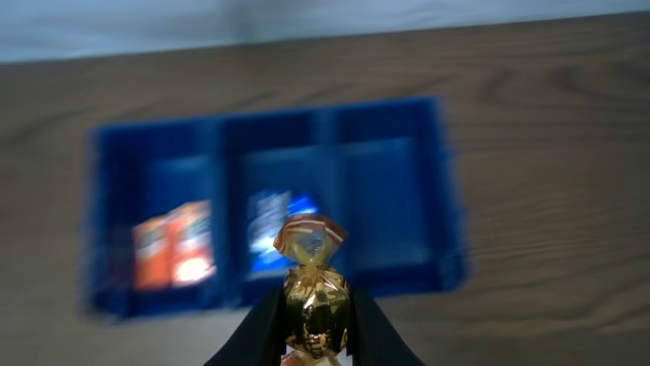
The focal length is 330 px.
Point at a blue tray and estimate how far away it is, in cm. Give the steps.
Location: (446, 193)
Edges: (88, 223), (454, 192)
Apparent span = √((454 - 88)² + (223 - 192)²) = 367 px
Real span ≈ 29.7 cm
Distance from the camera = focal length · real span / apparent span = 330 · 29.7 / 367 = 26.7 cm
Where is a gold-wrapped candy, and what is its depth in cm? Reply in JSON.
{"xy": [309, 253], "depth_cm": 8.8}
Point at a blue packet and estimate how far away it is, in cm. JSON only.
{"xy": [266, 220], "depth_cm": 33.9}
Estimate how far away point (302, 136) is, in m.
0.333
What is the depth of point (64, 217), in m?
0.346
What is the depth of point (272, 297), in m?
0.085
